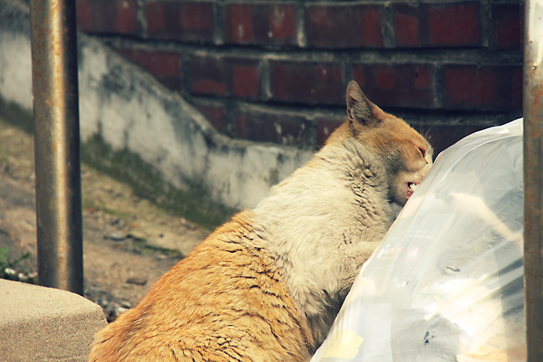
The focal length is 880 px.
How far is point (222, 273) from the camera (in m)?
1.643
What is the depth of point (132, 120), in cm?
259.5
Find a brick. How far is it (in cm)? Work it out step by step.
Position in the image: (397, 84)
Opposite edges: (352, 76), (434, 90)
Span in pixels = √((434 − 352)² + (90 − 76)²) = 83 px
True span ≈ 19.5 cm
Depth = focal length × true span / span in pixels = 880 × 19.5 / 83 = 206.7 cm
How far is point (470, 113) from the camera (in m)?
1.971
